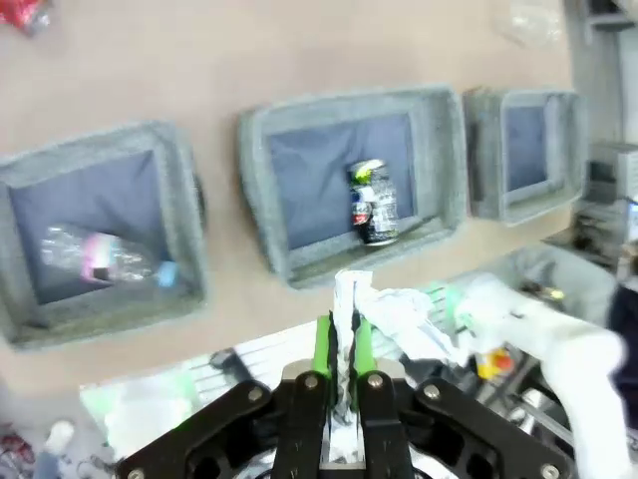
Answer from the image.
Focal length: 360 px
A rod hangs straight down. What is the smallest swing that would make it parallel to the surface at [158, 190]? 87°
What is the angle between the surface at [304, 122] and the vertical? 75°
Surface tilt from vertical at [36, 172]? 66°
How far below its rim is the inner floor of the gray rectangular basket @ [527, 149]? 8.1 cm
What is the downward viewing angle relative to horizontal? 64°
